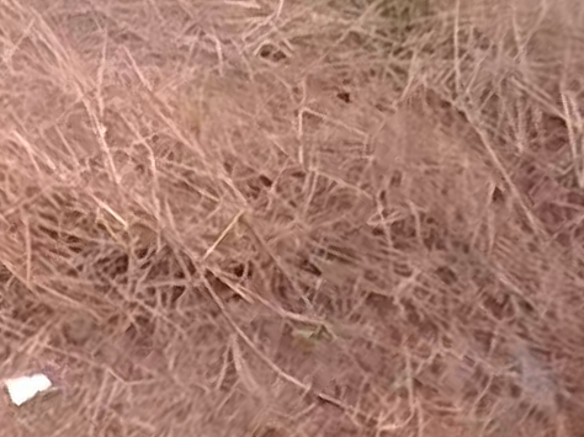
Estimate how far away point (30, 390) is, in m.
0.980
